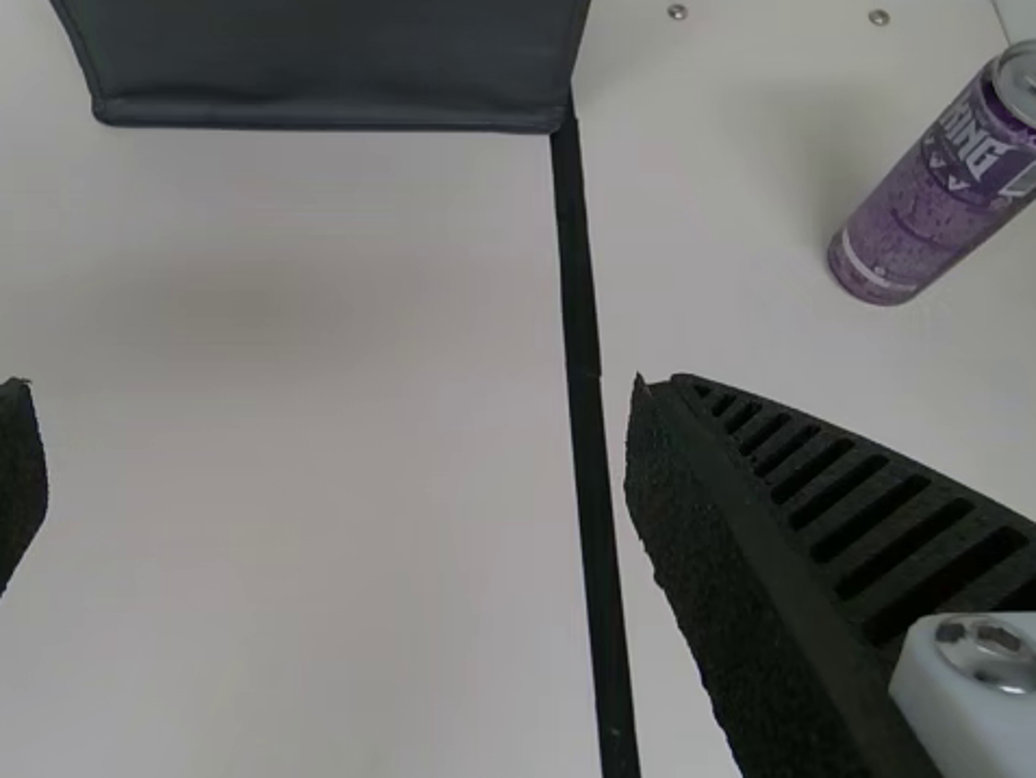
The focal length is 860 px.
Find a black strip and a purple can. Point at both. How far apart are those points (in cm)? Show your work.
Black strip: pixel (572, 211), depth ≈ 51.6 cm
Purple can: pixel (1015, 129), depth ≈ 36.3 cm
Offset in the image plane ≈ 16.0 cm
Depth offset = 51.6 − 36.3 = 15.3 cm
Total distance = √(offset in the image plane² + depth offset²) = √(16.0² + 15.3²) = 22.1 cm
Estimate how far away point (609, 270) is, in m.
0.50
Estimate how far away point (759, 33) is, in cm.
57.9
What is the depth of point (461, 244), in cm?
50.5
